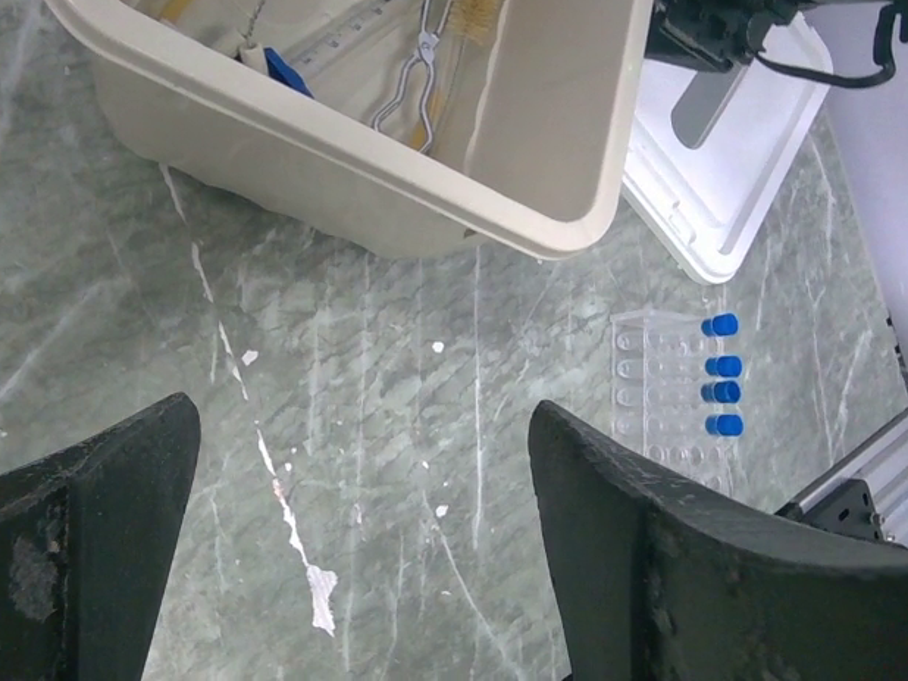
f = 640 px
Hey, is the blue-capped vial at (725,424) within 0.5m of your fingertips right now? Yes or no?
Yes

